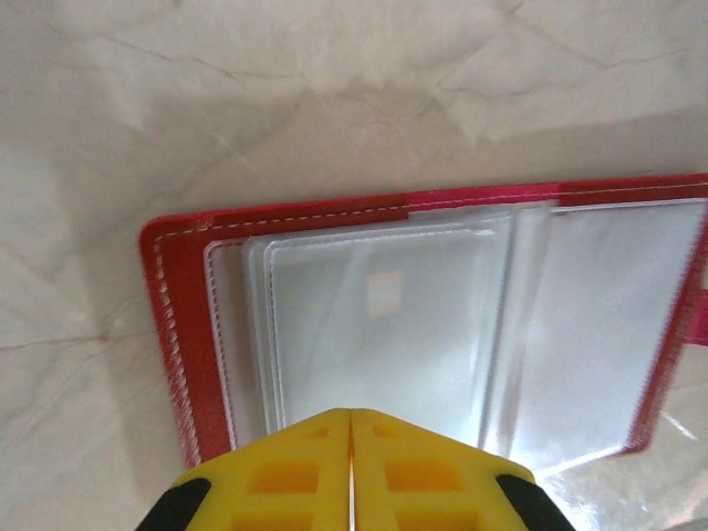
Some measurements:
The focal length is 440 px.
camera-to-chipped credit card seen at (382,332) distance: 10.7 cm
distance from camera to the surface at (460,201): 10.5 cm
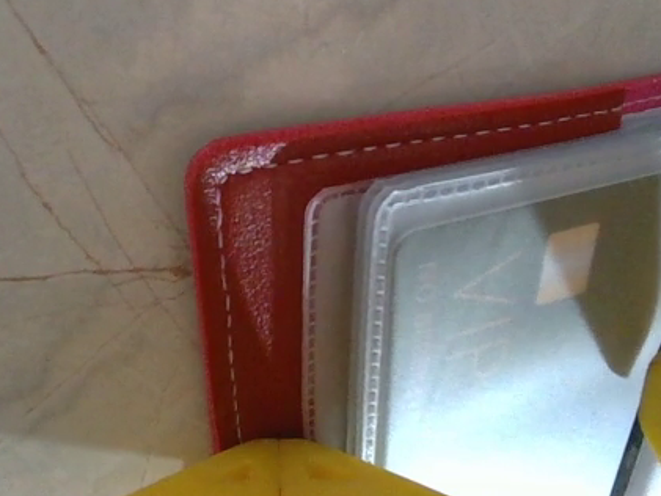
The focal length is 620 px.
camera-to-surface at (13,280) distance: 6.6 cm
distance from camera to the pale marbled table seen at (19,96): 5.8 cm
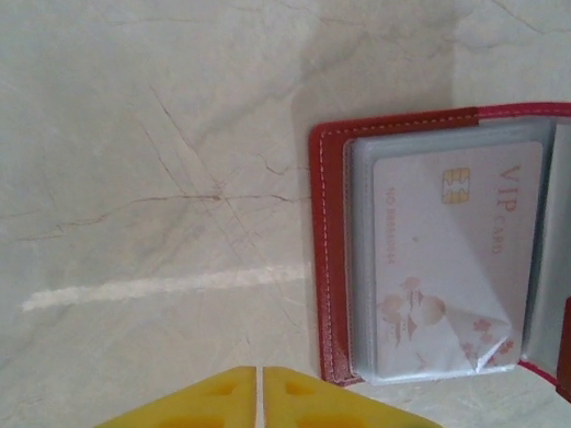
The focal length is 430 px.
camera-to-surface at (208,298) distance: 14.3 cm
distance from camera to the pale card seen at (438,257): 15.0 cm
